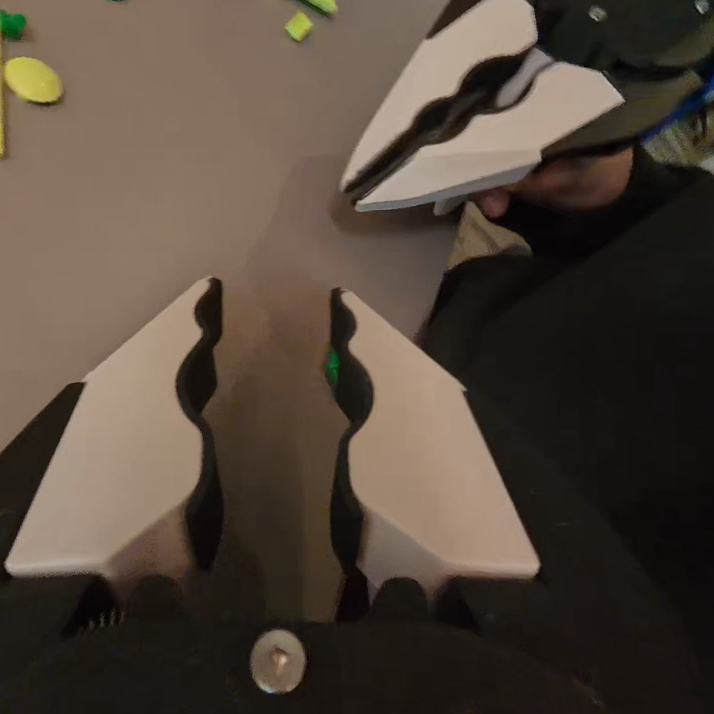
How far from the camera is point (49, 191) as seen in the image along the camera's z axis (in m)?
0.131

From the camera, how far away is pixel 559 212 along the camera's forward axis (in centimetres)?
27.5

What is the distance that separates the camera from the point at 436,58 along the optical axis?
172mm

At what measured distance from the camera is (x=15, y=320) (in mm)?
116

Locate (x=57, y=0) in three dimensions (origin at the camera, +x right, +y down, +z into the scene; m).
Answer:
(-0.106, -0.126, 0.147)

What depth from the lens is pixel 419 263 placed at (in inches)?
10.09

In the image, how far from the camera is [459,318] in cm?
25.2

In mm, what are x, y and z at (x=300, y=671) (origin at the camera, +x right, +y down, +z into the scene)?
(-7, 33, 52)

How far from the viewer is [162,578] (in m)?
0.058

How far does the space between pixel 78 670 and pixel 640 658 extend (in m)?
0.062

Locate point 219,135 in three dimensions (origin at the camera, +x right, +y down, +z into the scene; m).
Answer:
(-0.058, -0.091, 0.184)

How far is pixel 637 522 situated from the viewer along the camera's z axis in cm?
17.9

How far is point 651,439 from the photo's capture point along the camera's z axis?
19.0 cm
